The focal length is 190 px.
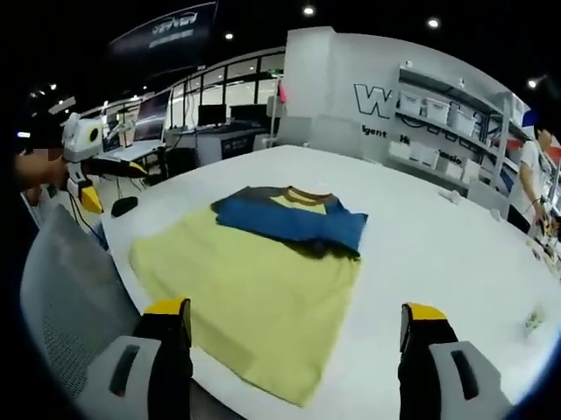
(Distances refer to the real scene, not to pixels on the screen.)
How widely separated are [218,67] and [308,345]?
18.058ft

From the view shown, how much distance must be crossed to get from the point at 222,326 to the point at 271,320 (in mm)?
61

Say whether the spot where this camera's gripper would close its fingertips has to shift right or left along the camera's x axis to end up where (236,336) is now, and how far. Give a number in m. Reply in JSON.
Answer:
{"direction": "left", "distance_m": 0.074}

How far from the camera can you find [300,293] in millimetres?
240

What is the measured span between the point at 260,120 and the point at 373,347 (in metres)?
2.911

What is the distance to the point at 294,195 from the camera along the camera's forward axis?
48.7 centimetres

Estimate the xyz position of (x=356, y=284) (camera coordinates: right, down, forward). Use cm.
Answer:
(9.9, 10.0, 25.7)

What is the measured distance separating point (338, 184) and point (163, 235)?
547 mm

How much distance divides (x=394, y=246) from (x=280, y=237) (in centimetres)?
23.8

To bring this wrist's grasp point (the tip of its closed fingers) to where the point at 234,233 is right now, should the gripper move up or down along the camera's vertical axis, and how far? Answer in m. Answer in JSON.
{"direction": "up", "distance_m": 0.028}

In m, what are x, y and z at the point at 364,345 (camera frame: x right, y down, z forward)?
(0.088, 0.152, 0.173)

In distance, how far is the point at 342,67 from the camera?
6.501 feet

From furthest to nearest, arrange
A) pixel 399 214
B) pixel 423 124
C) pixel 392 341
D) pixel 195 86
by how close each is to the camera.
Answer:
pixel 195 86 → pixel 423 124 → pixel 399 214 → pixel 392 341

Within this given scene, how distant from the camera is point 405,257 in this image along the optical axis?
313mm

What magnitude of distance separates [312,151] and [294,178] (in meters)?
0.555

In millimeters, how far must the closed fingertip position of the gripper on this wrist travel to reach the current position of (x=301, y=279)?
139

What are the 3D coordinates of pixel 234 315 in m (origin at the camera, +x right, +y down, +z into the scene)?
(-0.070, 0.120, 0.200)

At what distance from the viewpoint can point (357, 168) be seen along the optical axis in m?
0.846

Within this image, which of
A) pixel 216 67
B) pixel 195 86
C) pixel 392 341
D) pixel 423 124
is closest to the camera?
pixel 392 341

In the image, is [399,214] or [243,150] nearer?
[399,214]

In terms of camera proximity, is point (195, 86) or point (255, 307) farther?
point (195, 86)

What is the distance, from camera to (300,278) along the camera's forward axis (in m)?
0.263

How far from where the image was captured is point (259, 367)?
0.147 metres

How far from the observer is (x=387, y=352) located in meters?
0.159

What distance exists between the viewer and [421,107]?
1.393 m

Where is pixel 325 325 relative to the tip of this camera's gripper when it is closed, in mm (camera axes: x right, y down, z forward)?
(32, 75, 71)

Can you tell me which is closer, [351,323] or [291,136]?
[351,323]
